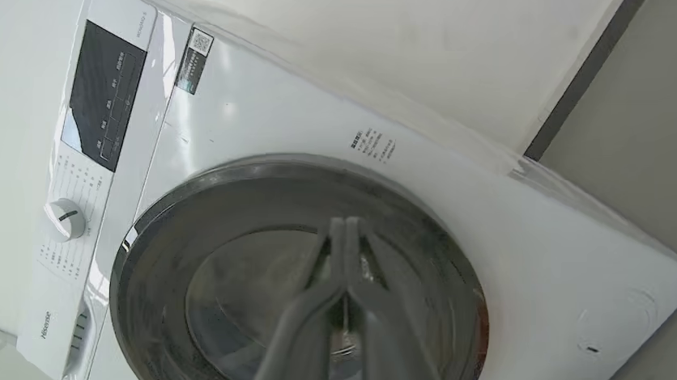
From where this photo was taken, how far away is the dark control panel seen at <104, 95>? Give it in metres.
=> 0.457 m
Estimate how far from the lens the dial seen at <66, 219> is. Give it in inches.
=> 19.9 in
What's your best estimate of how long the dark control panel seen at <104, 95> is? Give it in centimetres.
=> 15.1 cm
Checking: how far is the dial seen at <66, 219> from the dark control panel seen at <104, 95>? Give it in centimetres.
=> 17.1 cm
